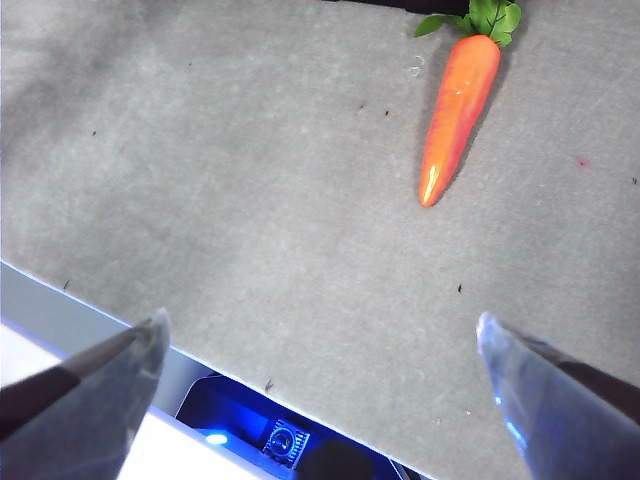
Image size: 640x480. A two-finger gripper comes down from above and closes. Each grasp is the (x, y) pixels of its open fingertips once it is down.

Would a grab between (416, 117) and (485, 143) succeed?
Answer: Yes

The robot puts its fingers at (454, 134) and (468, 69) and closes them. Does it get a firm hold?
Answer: No

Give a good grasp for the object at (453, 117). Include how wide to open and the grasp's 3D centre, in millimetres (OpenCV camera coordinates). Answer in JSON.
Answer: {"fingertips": [[419, 121], [485, 138]], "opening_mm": 54, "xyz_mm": [99, -87, 363]}

